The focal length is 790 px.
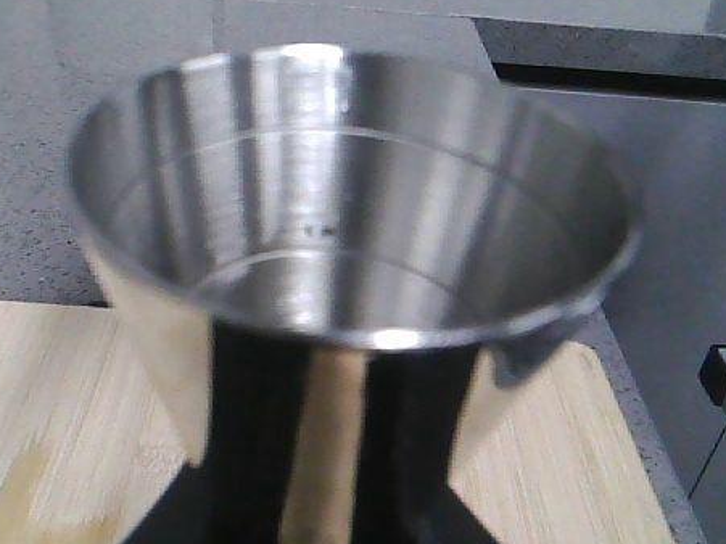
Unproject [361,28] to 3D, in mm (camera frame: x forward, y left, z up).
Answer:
(665, 1, 205)

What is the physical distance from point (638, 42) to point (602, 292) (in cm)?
72.7

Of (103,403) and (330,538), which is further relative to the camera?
(103,403)

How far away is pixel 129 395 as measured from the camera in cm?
26.4

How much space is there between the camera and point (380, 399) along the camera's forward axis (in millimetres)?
62

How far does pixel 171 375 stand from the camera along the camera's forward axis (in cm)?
7.1

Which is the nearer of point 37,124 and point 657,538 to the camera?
point 657,538

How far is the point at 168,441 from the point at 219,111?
16.5cm

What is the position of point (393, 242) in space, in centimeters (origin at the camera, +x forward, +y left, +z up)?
(12.6, -0.5, 0.5)

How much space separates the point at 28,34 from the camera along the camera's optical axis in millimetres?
573

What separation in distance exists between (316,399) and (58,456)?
0.20m

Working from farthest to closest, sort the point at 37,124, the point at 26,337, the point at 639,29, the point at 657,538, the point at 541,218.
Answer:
1. the point at 639,29
2. the point at 37,124
3. the point at 26,337
4. the point at 657,538
5. the point at 541,218

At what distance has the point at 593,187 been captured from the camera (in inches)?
3.90

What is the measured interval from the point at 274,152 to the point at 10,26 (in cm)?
55.7

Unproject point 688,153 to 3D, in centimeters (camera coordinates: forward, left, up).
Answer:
(81.3, -32.1, 11.8)

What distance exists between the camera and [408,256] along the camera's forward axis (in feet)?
0.42

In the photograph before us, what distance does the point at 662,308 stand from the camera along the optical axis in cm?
93.7

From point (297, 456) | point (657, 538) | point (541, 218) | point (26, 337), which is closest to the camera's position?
point (297, 456)

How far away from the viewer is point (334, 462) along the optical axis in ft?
0.22

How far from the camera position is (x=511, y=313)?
11.3 centimetres

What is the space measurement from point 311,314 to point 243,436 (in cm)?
6.2

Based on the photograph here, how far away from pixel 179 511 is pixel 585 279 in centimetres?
5.4

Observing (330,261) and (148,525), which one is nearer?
(148,525)
